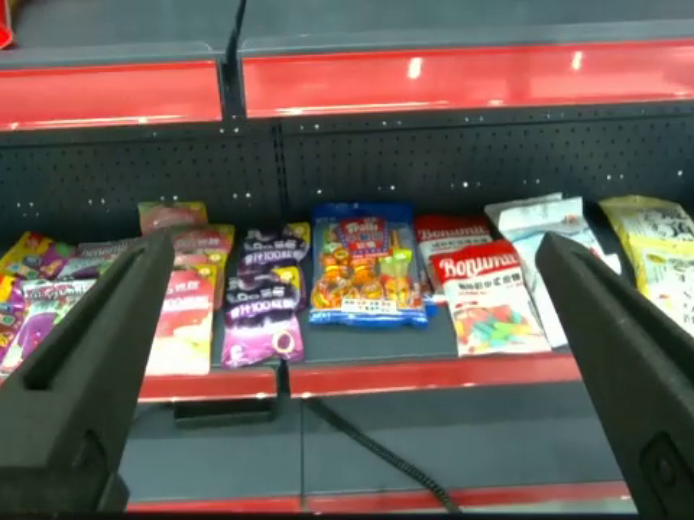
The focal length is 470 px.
Q: How far is point x=592, y=272 from me, looking through this camera in inches? No need to be exact. Reply in plain English.
A: Its depth is about 4 inches.
Q: Say which is more distant from the camera: point x=360, y=405 or point x=389, y=279. Reply in plain English.
A: I'd go with point x=360, y=405.
Q: Compare the depth of point x=505, y=272 and point x=100, y=29; which is closer to the camera? Reply in plain English.
A: That's point x=100, y=29.
Q: how far is it point x=592, y=272 to point x=393, y=467
In inches, please. No need to be exact. Reply in plain English.
A: Straight line: 35 inches.
Q: how far away is point x=393, y=467 from the camera in this shot
In inches, please. No need to be exact. Reply in plain English.
A: Roughly 36 inches.
